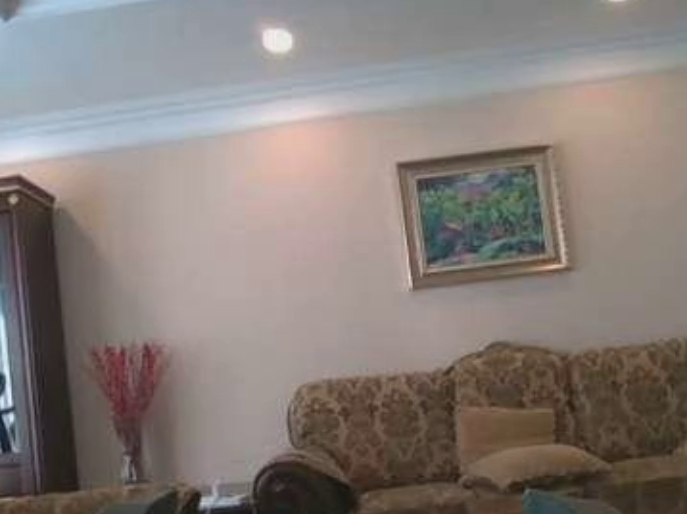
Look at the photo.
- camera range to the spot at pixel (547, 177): 3.9 m
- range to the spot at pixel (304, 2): 3.3 m
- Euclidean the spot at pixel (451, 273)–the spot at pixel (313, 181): 0.8 m
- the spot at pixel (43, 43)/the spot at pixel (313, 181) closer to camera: The spot at pixel (43, 43)
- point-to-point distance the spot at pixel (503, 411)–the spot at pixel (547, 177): 1.2 m
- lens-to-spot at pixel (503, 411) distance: 3.4 m
